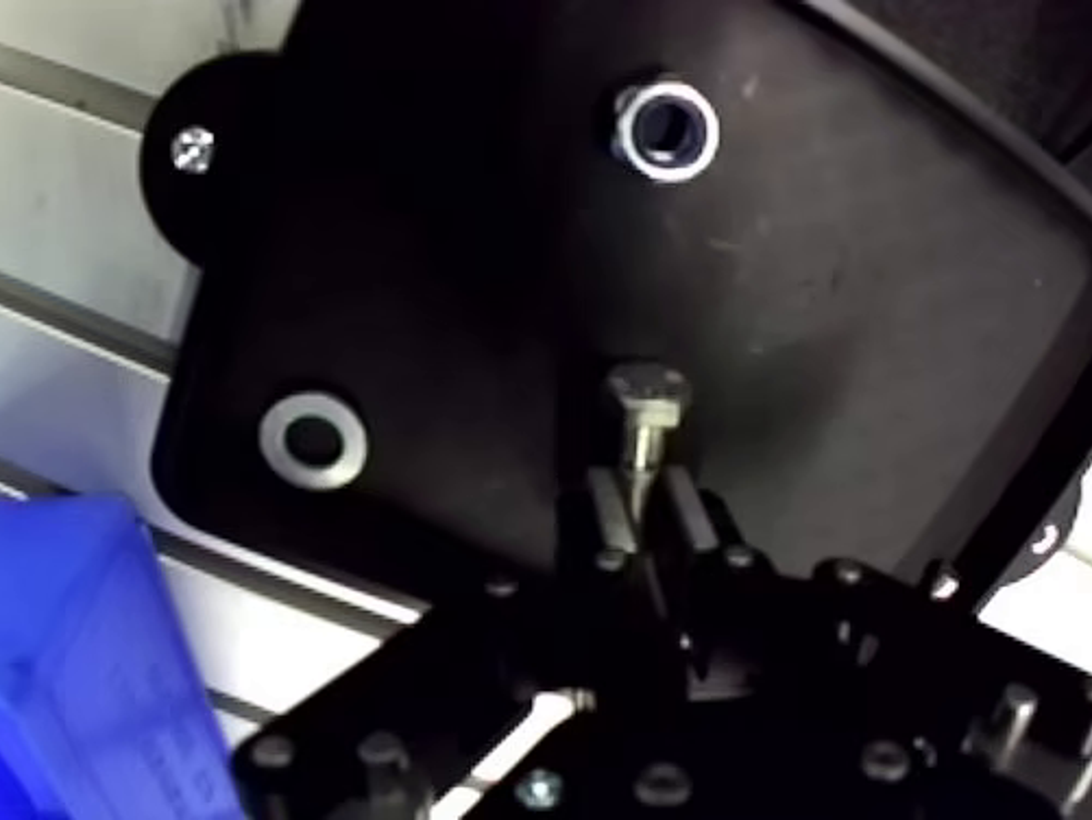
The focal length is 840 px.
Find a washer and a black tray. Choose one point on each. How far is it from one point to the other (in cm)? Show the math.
Washer: at (301, 406), depth ≈ 17.2 cm
Black tray: at (903, 304), depth ≈ 16.3 cm
Gap across the image ≈ 13.0 cm
Depth gap = 17.2 - 16.3 = 0.9 cm
Total distance = √(gap across the image² + depth gap²) = √(13.0² + 0.9²) = 13.0 cm
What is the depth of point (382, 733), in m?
0.098
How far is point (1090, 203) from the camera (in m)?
0.136
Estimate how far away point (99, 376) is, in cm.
17.7
